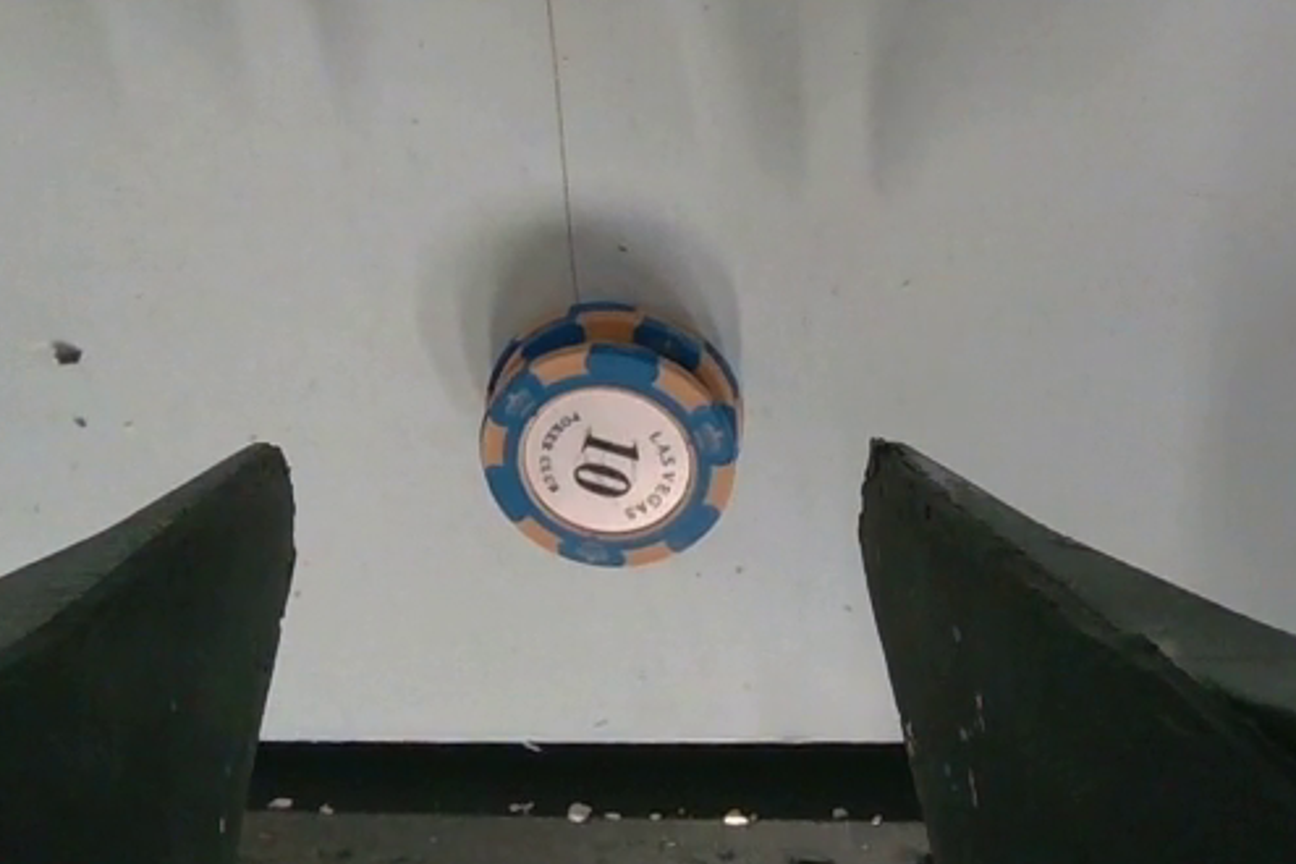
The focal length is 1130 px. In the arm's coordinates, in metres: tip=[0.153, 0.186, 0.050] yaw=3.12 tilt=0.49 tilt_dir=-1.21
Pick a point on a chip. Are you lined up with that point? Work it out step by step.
Chip: at (613, 391)
Going straight down, the gripper lands at: (606, 391)
Gap right in the picture ≈ 0.001 m
Gap up in the picture ≈ 0.000 m
Picture right, in the arm's axes = (cos(yaw), sin(yaw)) = (cos(3.12), sin(3.12)) = (-1.000, 0.022)
Picture up, in the arm's axes = (-sin(yaw), cos(yaw)) = (-0.022, -1.000)
Move = gap right × picture right + gap up × picture up = 0.001 × (-1.000, 0.022) + 0.000 × (-0.022, -1.000) = (-0.001, 0.000) m
Target = tip + move = (0.153, 0.186) + (-0.001, 0.000) = (0.152, 0.186) m
Distance to move = √((-0.001)² + 0.000²) = 0.001 m
Lined up (within 0.02 m)? 0.001 < 0.02, so yes
